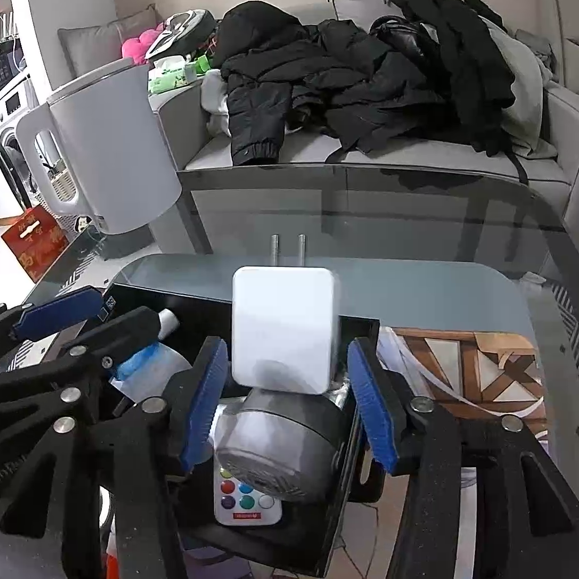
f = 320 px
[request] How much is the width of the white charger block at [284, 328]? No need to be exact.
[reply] about 47mm
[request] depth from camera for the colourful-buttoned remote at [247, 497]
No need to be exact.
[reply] about 141mm
